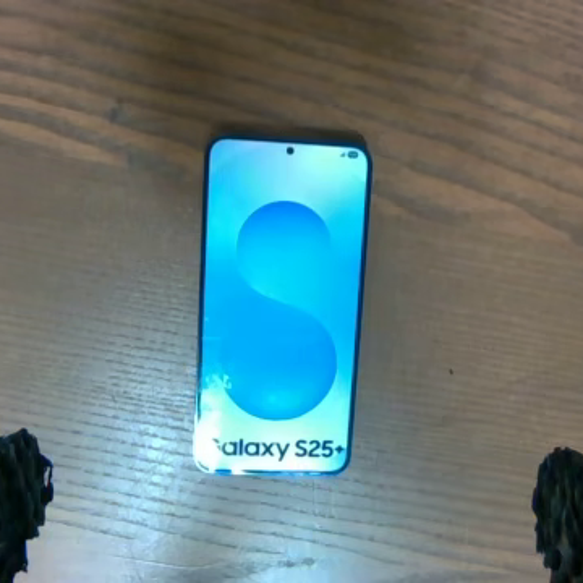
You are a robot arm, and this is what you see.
[request] How far am I from the phone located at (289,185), measured at the fingertips? Use mm.
[reply] roughly 163 mm
